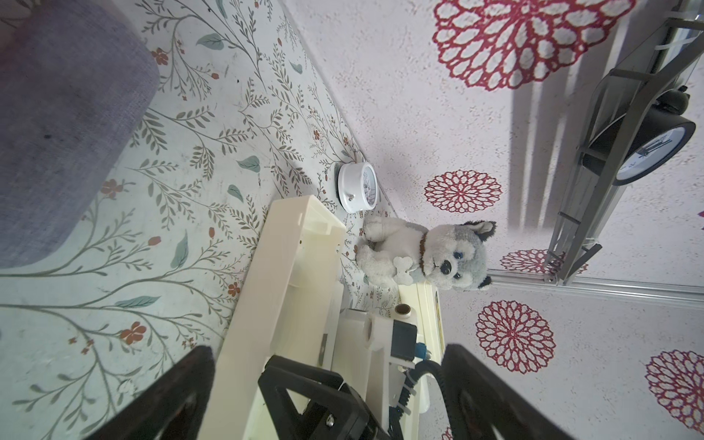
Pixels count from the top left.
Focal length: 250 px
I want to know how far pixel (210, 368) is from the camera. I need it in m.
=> 0.091 meters
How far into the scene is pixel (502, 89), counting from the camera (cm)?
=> 39.4 centimeters
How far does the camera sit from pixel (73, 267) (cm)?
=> 16.4 centimeters
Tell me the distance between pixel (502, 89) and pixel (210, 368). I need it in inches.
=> 19.8 inches
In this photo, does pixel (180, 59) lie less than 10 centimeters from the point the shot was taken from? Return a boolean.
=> false
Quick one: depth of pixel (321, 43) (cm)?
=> 39.4 centimeters
